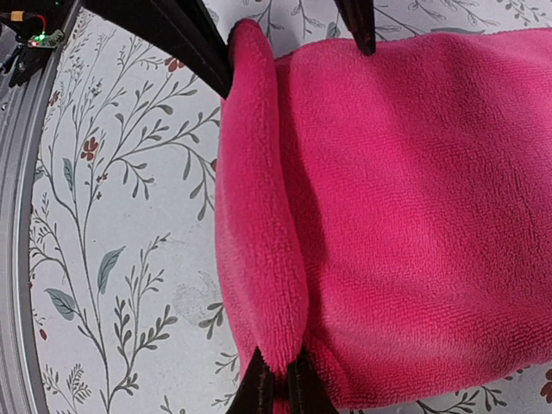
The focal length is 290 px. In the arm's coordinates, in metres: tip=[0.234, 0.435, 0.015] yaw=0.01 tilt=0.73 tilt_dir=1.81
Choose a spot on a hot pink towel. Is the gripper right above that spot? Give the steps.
Hot pink towel: pixel (384, 178)
Where the gripper would land: (281, 355)
Offset right in the picture ≈ 0.040 m
Offset up in the picture ≈ 0.061 m
Picture right, in the arm's axes = (cos(yaw), sin(yaw)) = (cos(0.01), sin(0.01)) = (1.000, 0.010)
Picture up, in the arm's axes = (-sin(yaw), cos(yaw)) = (-0.010, 1.000)
Move = offset right · picture right + offset up · picture up = 0.040 · (1.000, 0.010) + 0.061 · (-0.010, 1.000) = (0.039, 0.061) m
New position = tip + move = (0.234, 0.435) + (0.039, 0.061) = (0.273, 0.496) m
Distance to move = √(0.039² + 0.061²) = 0.072 m
Lined up (within 0.02 m)? 0.072 ≥ 0.02, so no
